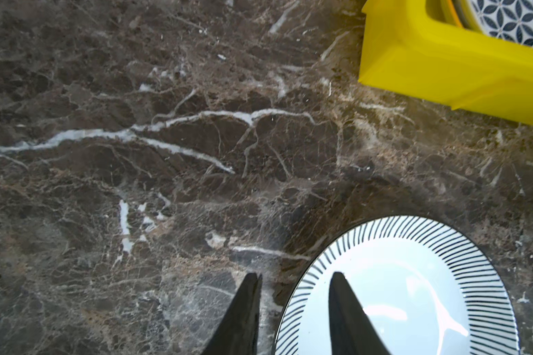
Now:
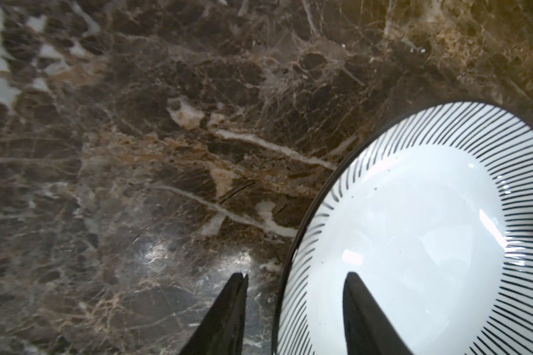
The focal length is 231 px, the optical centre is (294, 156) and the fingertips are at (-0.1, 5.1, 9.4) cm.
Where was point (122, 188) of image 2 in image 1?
[182, 290]
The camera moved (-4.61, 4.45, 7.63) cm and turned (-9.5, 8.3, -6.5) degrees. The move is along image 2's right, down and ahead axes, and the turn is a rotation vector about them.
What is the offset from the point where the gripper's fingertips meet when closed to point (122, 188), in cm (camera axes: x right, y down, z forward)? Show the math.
Same point in image 1: (182, 290)
Lens distortion: small, but non-square pixels can throw off triangulation
Depth ≈ 11.0 cm
Right of the camera = (x - centre x) * depth / focal length = (122 - 294) * 11.0 / 231 = -8.2 cm
Down from the camera = (y - centre y) * depth / focal length = (188 - 156) * 11.0 / 231 = 1.5 cm
Offset = (right, down, depth) - fingertips = (-8.2, 1.5, 11.0) - (-0.1, 5.1, 9.4) = (-8.1, -3.6, 1.6) cm
Is that point where the fingertips would close? no
